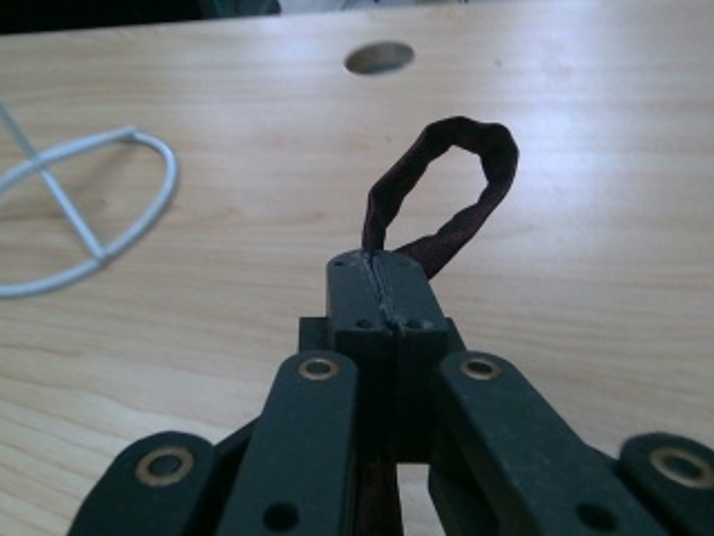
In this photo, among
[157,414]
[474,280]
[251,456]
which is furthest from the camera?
[474,280]

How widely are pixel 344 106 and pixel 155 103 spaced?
0.145m

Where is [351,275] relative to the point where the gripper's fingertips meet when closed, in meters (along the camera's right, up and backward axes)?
(-0.004, 0.005, 0.002)

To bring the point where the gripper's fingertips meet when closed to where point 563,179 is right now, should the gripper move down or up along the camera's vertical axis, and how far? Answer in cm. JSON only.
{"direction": "up", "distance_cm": 4.8}

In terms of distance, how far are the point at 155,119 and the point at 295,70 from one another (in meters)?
0.105

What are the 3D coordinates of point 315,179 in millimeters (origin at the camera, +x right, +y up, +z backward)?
(-23, 48, -262)

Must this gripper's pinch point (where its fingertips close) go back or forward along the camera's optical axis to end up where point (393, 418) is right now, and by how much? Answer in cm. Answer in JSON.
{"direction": "back", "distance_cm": 2.9}

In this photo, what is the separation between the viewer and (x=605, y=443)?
0.156m

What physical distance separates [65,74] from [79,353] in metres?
0.316

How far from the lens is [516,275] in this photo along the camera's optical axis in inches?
8.00

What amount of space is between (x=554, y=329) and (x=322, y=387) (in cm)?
14.0

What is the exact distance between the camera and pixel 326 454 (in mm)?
56

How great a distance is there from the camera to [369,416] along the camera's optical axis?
0.276ft

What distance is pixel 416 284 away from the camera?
10.1 cm

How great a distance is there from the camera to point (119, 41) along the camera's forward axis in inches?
17.24

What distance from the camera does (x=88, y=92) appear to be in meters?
0.375

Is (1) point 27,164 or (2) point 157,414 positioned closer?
(2) point 157,414

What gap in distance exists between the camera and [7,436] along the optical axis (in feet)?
0.604

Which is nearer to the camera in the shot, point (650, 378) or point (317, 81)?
point (650, 378)

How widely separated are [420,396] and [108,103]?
14.52 inches

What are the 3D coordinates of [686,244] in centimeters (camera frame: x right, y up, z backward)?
(13.3, 1.0, -20.2)

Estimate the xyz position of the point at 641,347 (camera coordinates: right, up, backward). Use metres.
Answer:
(0.100, -0.028, -0.176)

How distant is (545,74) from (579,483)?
0.969 feet

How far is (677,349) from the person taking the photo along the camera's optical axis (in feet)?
0.570

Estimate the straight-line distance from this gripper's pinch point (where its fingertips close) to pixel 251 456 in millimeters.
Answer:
62

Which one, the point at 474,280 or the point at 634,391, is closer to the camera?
the point at 634,391

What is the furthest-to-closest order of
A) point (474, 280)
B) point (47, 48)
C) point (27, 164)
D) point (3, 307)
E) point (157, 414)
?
point (47, 48)
point (27, 164)
point (3, 307)
point (474, 280)
point (157, 414)
